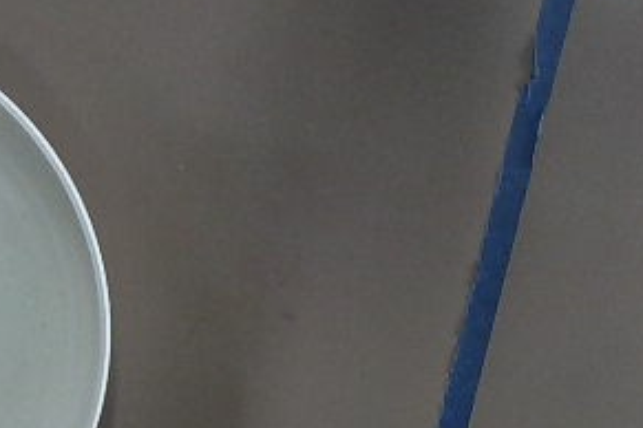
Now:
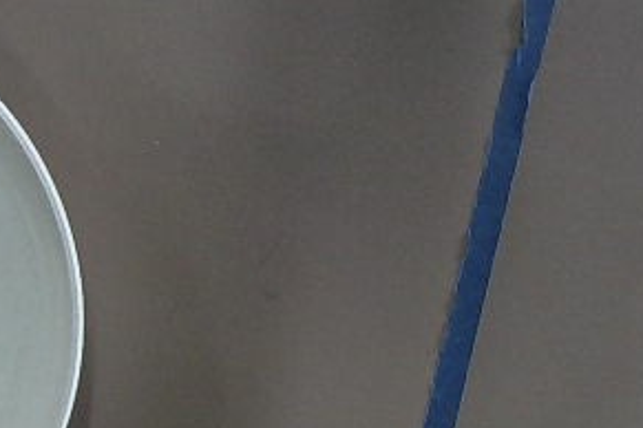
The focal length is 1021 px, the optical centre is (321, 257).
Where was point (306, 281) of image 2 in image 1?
[322, 303]
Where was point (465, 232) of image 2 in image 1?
[475, 258]
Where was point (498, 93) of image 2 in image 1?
[509, 126]
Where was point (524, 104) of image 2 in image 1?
[534, 137]
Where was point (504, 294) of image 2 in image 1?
[513, 318]
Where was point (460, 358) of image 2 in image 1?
[469, 379]
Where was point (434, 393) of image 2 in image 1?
[443, 413]
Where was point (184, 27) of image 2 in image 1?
[209, 58]
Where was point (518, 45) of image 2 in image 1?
[528, 80]
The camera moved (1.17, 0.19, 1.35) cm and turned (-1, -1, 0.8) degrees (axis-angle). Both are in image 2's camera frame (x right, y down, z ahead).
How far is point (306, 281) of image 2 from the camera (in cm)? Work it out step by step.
In image 1: (322, 303)
Lens distortion: small
Corrected for the turn = (322, 303) rotated by (1, 1, -0.8) degrees = (340, 285)
Parallax in x = 340 - 306 = 34 px
Pixels from centre = 340 - 321 = 19 px
Depth = (focal length * move right - pixels from centre * move ahead) / parallax = (1021 * 1.17 - 19 * 1.35) / 34 = (1194.57 - 25.65) / 34 = 1168.92 / 34 = 34.4 cm
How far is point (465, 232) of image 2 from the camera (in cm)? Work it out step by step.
In image 1: (475, 258)
Lens distortion: small
Corrected for the turn = (475, 258) rotated by (1, 1, -0.8) degrees = (493, 238)
Parallax in x = 493 - 465 = 28 px
Pixels from centre = 493 - 321 = 172 px
Depth = (focal length * move right - pixels from centre * move ahead) / parallax = (1021 * 1.17 - 172 * 1.35) / 28 = (1194.57 - 232.2) / 28 = 962.37 / 28 = 34.4 cm
